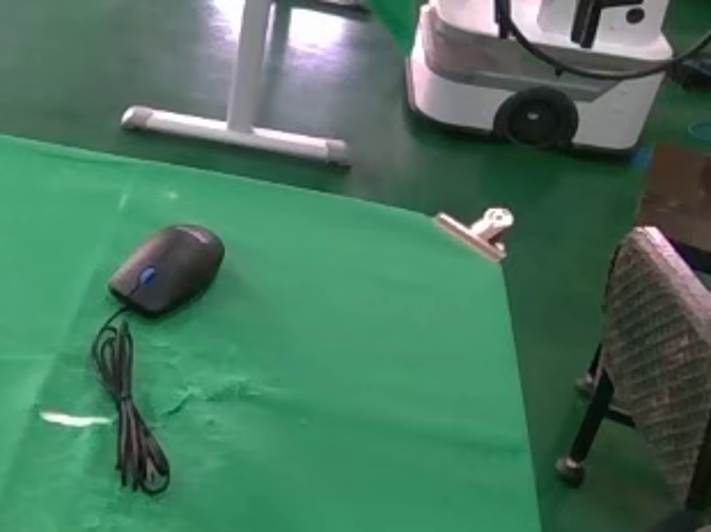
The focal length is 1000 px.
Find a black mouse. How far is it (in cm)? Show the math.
Location: (166, 274)
Endpoints: (143, 243), (195, 295)
Apparent size = √((195 − 143)² + (295 − 243)²) = 74 px
Real size ≈ 6.3 cm
Distance = focal length × real size ÷ apparent size = 1000 × 6.3 ÷ 74 = 85.1 cm
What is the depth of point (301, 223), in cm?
93.4
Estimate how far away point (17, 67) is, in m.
2.56
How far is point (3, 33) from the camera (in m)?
2.72
